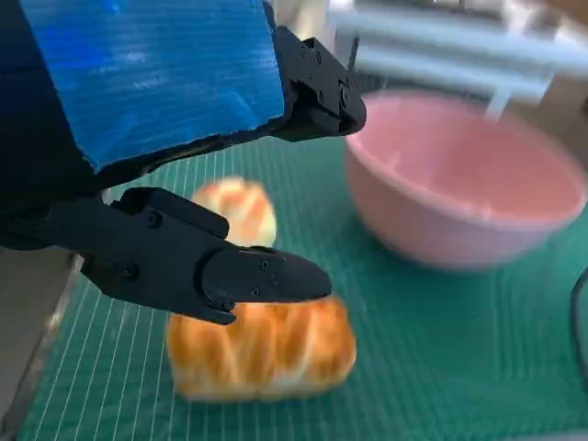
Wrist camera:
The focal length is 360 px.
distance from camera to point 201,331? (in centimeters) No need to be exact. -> Around 19 centimeters
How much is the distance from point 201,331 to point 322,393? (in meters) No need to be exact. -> Around 0.09 meters
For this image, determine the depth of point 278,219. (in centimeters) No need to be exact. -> Around 34 centimeters
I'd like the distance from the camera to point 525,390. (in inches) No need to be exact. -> Around 10 inches
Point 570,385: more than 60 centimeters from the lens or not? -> No
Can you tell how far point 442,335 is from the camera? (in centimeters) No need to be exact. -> Around 27 centimeters
